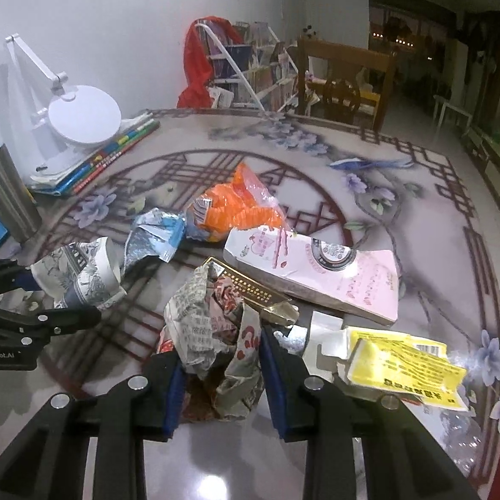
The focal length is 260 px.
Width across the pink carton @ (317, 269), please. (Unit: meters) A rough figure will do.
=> 0.05
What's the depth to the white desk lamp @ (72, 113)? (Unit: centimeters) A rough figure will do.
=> 36
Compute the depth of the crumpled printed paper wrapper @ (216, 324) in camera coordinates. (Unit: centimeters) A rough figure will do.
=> 10
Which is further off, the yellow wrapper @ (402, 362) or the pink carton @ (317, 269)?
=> pink carton
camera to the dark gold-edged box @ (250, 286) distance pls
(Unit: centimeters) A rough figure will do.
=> 19
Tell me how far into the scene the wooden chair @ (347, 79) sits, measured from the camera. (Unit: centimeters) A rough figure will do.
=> 74
